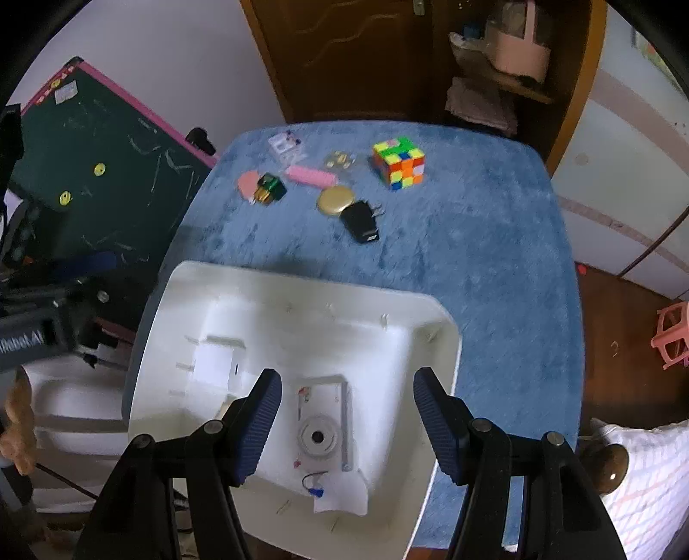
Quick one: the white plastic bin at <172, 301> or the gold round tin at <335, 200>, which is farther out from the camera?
the gold round tin

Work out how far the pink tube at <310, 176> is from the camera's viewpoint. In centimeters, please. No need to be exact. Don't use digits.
thirty-seven centimetres

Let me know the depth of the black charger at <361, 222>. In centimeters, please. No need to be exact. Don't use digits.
thirty-two centimetres

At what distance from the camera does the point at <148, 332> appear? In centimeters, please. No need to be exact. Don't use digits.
thirty-four centimetres

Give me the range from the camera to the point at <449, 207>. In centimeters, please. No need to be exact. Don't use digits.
thirty-three centimetres

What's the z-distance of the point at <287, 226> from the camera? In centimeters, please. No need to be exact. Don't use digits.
thirty-six centimetres

